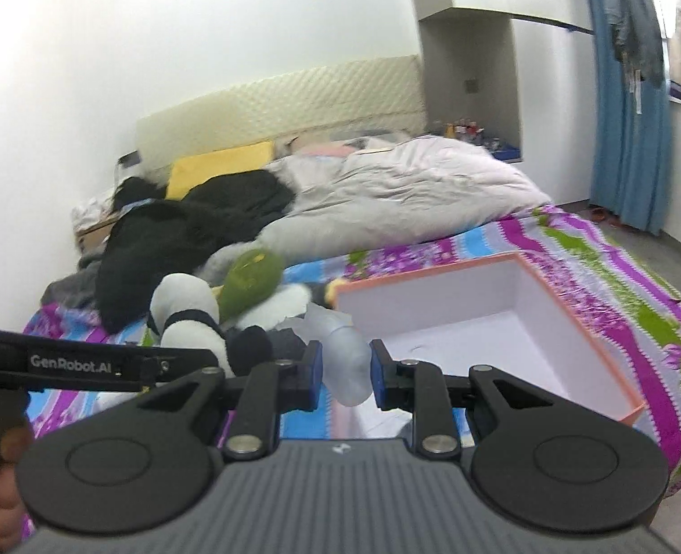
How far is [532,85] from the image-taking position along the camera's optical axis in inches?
56.04

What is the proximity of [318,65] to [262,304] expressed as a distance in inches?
69.61

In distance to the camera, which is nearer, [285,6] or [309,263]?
[309,263]

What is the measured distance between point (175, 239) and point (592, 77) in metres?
2.437

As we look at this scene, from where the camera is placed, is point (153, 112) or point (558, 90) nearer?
point (558, 90)

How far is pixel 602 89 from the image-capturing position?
140.2 centimetres

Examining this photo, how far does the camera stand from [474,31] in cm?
155.3

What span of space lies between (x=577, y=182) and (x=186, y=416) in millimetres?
2486

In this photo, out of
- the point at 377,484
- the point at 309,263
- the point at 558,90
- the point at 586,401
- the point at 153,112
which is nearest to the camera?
the point at 377,484

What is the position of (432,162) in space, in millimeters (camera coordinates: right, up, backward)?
(345, 430, -1173)

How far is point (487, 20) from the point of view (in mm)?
1361

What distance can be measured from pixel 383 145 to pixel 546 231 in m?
0.813

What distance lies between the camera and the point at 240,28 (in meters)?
1.530

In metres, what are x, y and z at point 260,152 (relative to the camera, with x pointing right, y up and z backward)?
(-0.445, 0.692, -1.737)

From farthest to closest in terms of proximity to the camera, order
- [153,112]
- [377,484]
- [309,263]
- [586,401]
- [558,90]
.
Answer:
[153,112] → [558,90] → [309,263] → [586,401] → [377,484]

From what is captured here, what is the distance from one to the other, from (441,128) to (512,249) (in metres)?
1.521

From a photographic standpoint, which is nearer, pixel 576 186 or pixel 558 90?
pixel 558 90

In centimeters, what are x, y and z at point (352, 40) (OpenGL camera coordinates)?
(7.1, 142.6, -165.3)

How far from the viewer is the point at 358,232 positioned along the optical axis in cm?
75.1

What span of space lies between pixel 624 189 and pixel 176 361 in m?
2.453

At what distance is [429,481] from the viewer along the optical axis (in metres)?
0.047

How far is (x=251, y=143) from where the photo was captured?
1.823 meters

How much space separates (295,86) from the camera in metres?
1.705
